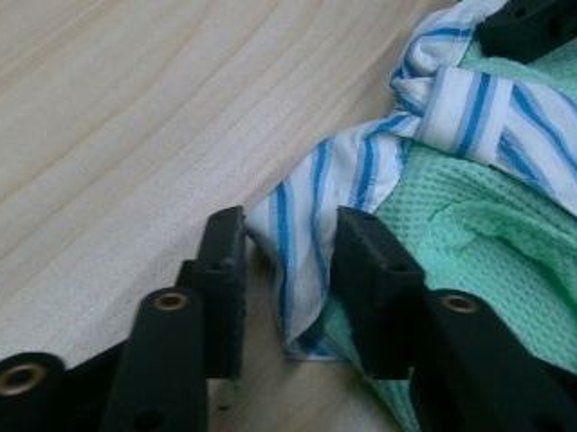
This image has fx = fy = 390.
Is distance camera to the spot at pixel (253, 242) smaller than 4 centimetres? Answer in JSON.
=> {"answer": false}
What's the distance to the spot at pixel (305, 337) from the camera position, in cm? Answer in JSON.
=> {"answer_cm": 10.7}
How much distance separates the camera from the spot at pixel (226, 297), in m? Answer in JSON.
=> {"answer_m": 0.072}
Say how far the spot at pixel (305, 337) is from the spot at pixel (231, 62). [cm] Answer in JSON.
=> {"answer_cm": 9.8}
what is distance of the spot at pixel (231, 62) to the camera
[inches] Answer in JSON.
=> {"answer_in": 5.5}
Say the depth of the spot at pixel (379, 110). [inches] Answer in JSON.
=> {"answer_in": 5.6}
